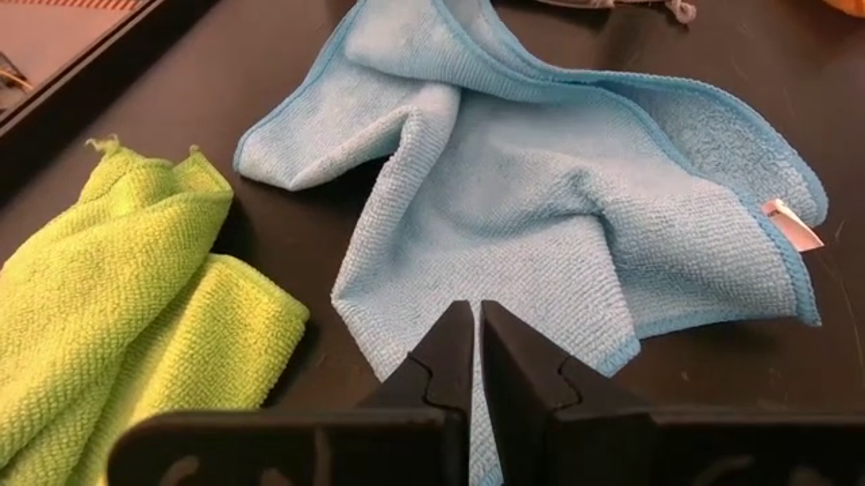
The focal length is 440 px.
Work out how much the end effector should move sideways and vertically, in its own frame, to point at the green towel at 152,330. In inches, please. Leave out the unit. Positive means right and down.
[-4.9, +1.4]
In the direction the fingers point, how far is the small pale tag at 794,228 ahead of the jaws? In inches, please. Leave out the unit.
1.8
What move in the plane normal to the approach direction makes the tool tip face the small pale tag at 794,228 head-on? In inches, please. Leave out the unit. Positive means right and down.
[+4.4, -0.4]
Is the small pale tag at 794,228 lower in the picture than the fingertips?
no
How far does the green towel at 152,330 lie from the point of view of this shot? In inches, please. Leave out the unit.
6.9
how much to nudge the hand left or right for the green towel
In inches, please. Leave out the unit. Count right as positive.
-4.9
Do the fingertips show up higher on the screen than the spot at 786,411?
yes
